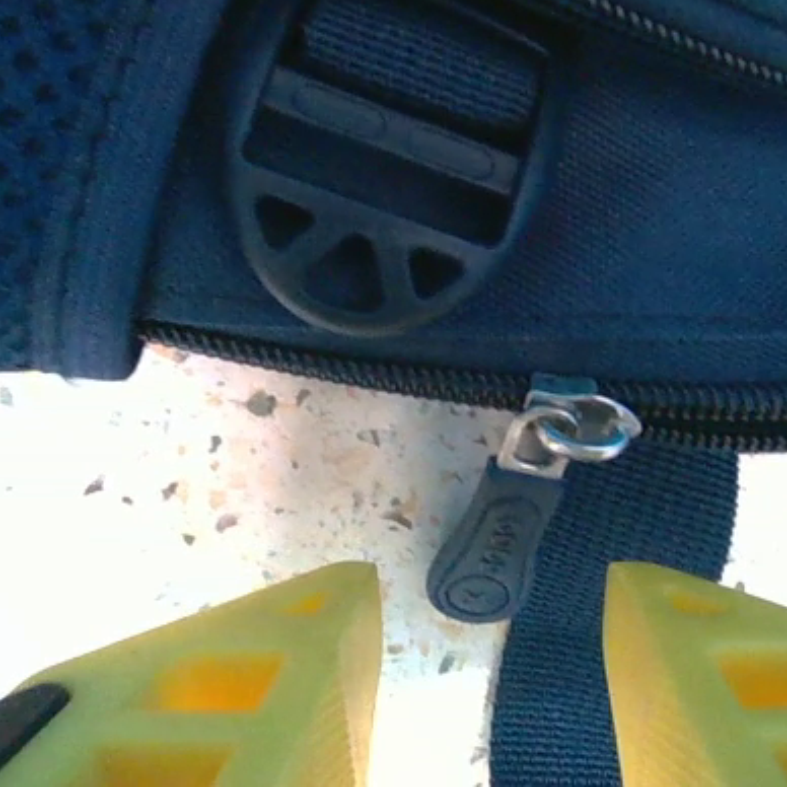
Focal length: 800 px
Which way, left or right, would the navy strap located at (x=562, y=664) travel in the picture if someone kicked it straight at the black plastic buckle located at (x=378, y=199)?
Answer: left
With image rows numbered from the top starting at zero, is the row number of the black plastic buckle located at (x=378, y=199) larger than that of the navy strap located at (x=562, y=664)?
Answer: no
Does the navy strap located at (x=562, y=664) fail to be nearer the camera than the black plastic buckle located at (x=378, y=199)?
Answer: yes
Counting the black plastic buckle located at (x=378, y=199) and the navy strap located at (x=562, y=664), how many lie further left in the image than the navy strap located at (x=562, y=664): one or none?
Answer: one
